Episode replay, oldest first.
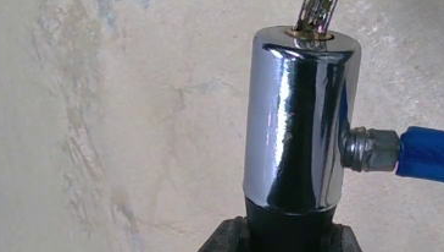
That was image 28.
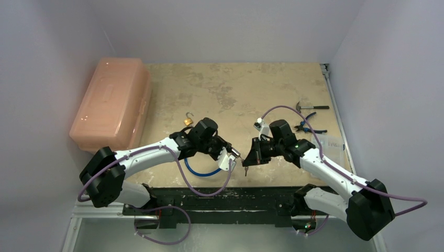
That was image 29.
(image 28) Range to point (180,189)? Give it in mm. Around 333 millimetres.
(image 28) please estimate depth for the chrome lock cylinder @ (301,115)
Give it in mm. Around 112 millimetres.
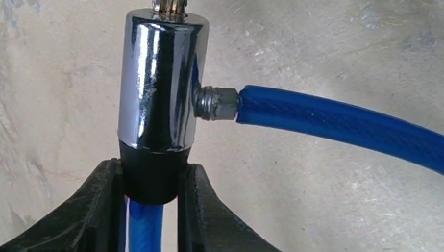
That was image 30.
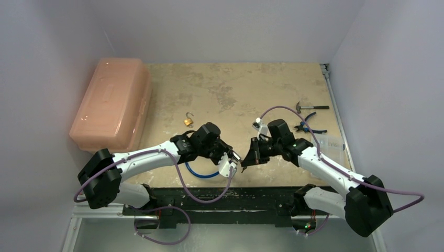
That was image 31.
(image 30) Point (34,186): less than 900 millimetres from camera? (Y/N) Y.
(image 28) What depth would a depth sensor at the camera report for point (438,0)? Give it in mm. Around 203 millimetres.
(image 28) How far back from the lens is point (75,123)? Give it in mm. Around 406 millimetres.
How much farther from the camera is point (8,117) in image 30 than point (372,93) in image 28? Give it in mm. 138 millimetres.
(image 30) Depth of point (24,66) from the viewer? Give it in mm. Around 335 millimetres.
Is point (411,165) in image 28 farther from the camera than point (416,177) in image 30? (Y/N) N.
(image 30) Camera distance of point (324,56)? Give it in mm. Around 209 millimetres.
